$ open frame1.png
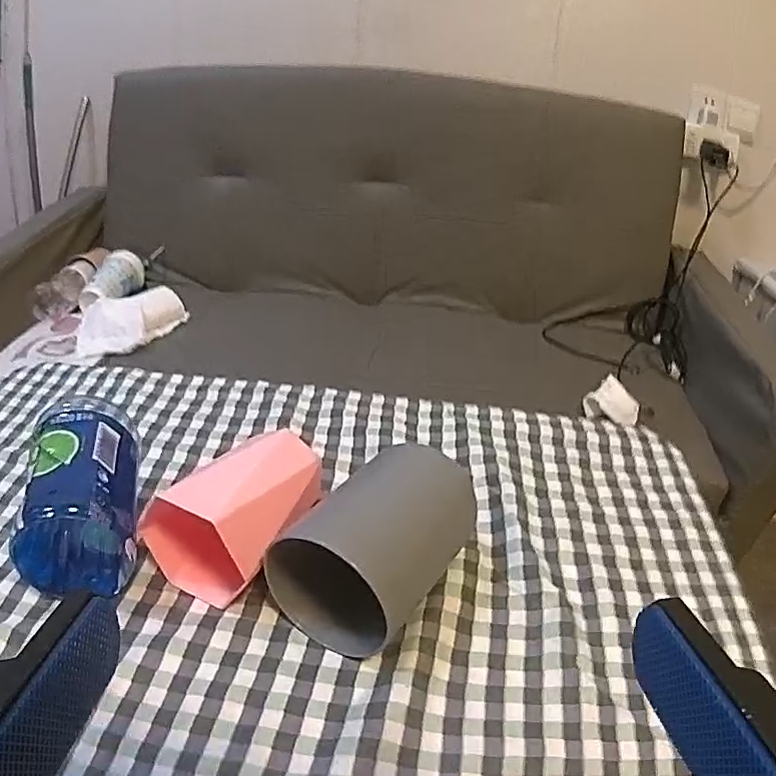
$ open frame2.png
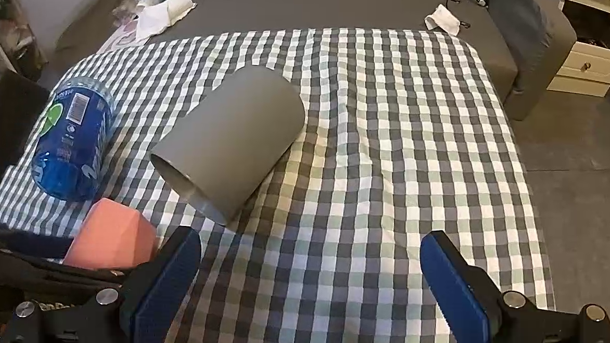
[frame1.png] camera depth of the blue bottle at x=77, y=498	27.4 centimeters
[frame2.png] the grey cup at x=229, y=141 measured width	6.6 centimeters
